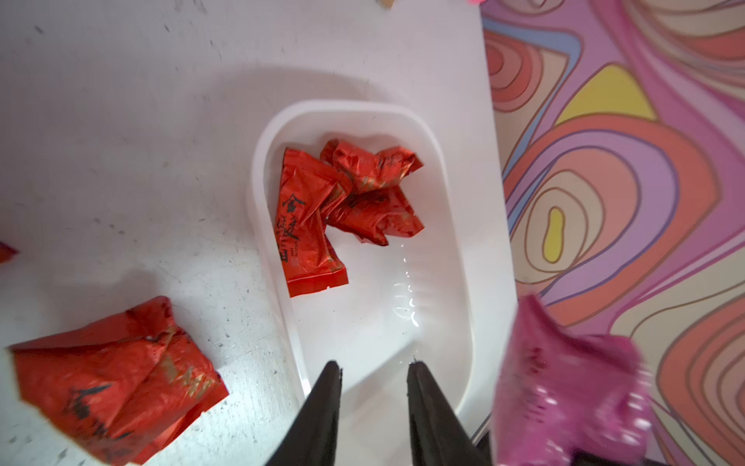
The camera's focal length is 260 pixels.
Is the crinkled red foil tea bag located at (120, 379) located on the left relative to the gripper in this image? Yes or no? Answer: Yes
